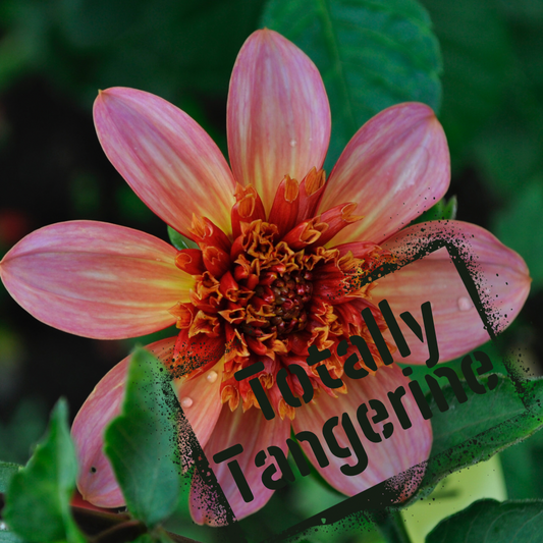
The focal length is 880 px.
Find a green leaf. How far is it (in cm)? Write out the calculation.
Position in the image: (146, 442)
Opposite edges: (142, 348), (150, 526)
Apparent size = sqrt((150 - 142)^2 + (526 - 348)^2) = 178 px
Physical size ≈ 2.4 cm
Depth = focal length * physical size / apparent size = 880 * 2.4 / 178 = 11.9 cm
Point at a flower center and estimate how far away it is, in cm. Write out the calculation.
Position in the image: (272, 290)
Opposite edges: (221, 396), (323, 174)
Apparent size = sqrt((323 - 221)^2 + (396 - 174)^2) = 244 px
Physical size ≈ 4.2 cm
Depth = focal length * physical size / apparent size = 880 * 4.2 / 244 = 15.1 cm
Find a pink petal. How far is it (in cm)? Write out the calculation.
Position in the image: (276, 115)
Opposite edges: (268, 211), (274, 32)
Apparent size = sqrt((274 - 268)^2 + (211 - 32)^2) = 179 px
Physical size ≈ 3.1 cm
Depth = focal length * physical size / apparent size = 880 * 3.1 / 179 = 15.2 cm
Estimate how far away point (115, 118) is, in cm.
14.8
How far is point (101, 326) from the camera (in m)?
0.144
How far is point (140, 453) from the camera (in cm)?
12.0
